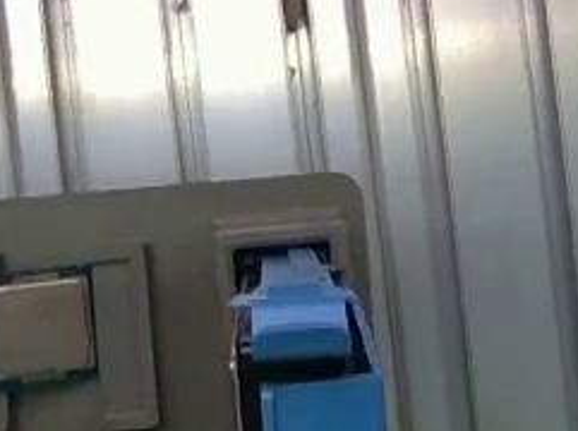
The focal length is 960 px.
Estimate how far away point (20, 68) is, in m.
0.320
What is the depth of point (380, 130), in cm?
32.2
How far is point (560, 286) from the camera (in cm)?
32.3
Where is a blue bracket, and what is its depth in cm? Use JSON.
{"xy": [317, 372], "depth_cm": 16.2}
